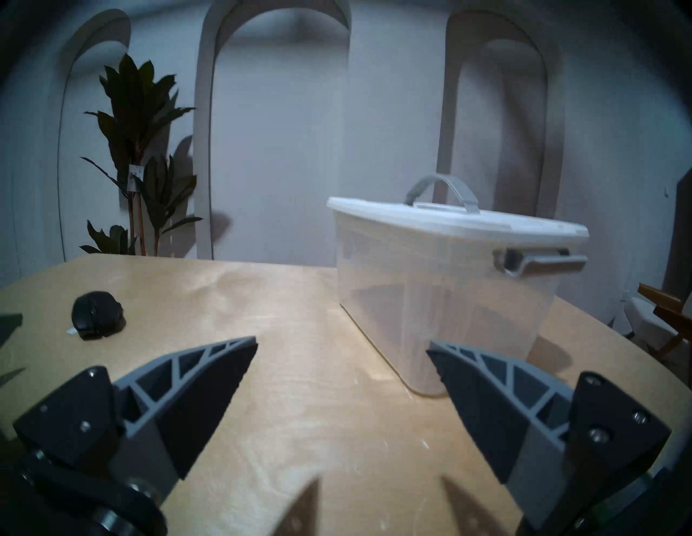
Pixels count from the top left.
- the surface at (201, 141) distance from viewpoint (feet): 4.5
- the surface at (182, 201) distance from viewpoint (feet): 4.4
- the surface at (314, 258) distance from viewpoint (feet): 5.4
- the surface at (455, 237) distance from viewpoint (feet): 0.6
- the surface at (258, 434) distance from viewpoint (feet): 0.6
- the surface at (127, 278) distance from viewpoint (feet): 1.6
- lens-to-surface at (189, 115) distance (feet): 4.1
